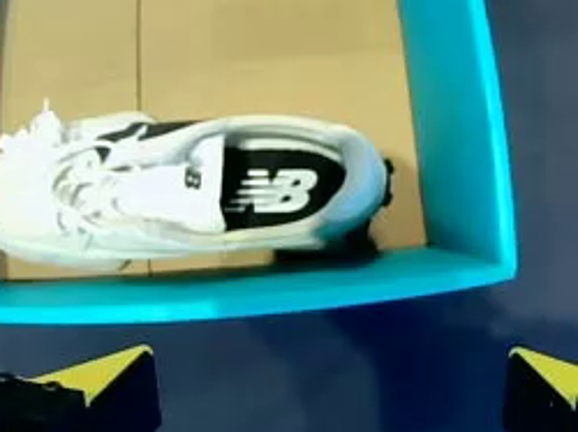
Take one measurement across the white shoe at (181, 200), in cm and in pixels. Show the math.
Real span ≈ 7.4 cm
Edges: (181, 256), (183, 122)
Span in pixels = √((183 - 181)² + (256 - 122)²) = 134 px
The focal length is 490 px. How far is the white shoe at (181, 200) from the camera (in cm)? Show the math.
Distance from the camera = focal length · real span / span in pixels = 490 · 7.4 / 134 = 27.1 cm
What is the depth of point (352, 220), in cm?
25.3
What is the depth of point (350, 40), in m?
0.37
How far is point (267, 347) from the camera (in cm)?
35.0
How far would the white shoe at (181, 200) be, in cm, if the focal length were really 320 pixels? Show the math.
Distance from the camera = focal length · real span / span in pixels = 320 · 7.4 / 134 = 17.7 cm
